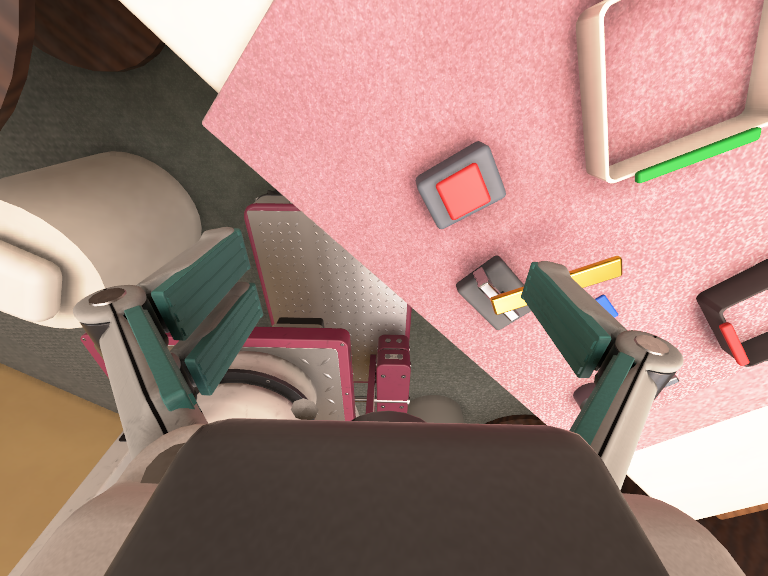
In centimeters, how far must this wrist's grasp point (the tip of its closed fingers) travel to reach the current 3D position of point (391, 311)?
96.5

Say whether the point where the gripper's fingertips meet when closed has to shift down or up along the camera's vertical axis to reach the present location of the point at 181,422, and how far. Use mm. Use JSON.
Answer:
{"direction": "down", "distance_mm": 29}

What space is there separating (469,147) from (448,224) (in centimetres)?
8.1

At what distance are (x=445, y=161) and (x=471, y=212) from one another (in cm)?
6.1

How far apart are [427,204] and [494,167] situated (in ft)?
0.244

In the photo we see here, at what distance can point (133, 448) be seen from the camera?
5.1 cm

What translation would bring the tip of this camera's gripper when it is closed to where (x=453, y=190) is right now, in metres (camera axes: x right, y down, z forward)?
(0.069, -0.094, 0.171)

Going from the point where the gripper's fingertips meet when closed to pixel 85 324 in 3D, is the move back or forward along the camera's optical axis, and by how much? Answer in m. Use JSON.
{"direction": "back", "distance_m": 0.059}

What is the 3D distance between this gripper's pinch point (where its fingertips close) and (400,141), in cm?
24.0

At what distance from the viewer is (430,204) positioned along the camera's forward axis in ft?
1.051

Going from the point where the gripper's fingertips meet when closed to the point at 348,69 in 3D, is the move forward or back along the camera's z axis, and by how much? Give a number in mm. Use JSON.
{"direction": "forward", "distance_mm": 152}

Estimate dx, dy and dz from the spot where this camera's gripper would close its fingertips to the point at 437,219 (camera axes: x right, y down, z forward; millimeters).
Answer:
(57, -71, 197)

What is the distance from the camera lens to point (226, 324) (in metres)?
0.113

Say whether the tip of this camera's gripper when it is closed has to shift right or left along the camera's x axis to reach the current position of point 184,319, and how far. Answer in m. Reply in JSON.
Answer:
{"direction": "left", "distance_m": 0.063}

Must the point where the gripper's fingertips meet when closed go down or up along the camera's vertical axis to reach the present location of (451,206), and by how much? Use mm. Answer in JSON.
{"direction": "up", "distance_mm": 80}

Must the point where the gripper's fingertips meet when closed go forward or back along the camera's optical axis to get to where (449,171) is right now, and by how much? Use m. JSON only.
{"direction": "forward", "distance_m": 0.169}

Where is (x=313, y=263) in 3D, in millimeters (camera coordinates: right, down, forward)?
(-234, -81, 991)

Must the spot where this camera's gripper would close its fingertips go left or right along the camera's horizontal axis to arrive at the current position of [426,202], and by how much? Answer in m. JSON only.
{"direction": "right", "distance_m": 0.044}

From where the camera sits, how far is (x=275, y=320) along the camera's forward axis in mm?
1129

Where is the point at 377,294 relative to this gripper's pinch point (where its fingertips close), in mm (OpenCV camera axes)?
(-25, 28, 921)
